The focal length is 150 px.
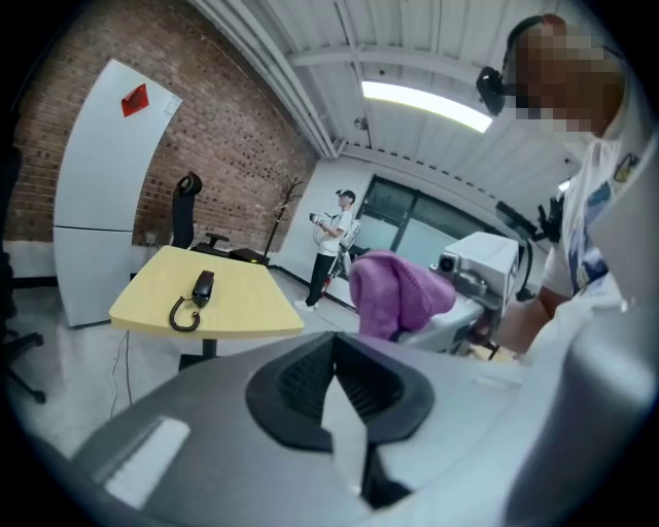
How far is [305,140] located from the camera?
7.426ft

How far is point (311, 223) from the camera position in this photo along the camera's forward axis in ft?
9.707

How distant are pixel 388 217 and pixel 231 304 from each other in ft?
9.614

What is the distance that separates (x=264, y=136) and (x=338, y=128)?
134.1cm

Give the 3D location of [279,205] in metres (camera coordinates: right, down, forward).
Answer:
(-0.899, -0.926, 2.523)

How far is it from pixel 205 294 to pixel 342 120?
287.5cm

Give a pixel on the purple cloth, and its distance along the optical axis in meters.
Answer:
(396, 294), 0.111 meters

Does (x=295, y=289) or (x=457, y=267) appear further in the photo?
(x=295, y=289)

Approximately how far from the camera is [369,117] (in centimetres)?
173.7

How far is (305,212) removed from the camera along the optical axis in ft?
9.782

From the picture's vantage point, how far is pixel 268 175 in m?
2.010

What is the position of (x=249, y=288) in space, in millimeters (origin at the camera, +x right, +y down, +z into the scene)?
(-361, 131, 631)

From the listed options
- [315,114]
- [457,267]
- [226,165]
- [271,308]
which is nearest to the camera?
[457,267]

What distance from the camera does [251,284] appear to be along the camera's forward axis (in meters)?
0.674

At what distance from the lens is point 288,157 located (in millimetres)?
2172

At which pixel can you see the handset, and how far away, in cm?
[202, 288], 38.1 cm

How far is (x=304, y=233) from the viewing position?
3.001 m

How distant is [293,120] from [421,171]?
2.210 m

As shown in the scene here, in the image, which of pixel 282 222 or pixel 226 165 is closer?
pixel 226 165
